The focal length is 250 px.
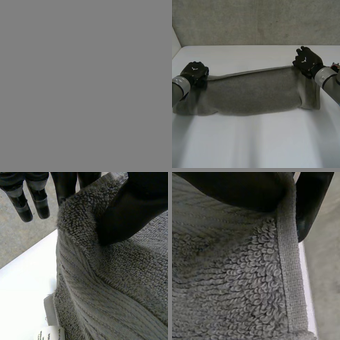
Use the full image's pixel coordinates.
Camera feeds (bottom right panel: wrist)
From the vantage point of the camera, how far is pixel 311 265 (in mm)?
586

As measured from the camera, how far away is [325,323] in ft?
1.776

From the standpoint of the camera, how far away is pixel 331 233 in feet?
1.878

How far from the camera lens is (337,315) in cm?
53.0

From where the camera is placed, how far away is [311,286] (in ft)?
1.889

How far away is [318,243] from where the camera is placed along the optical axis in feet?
1.924
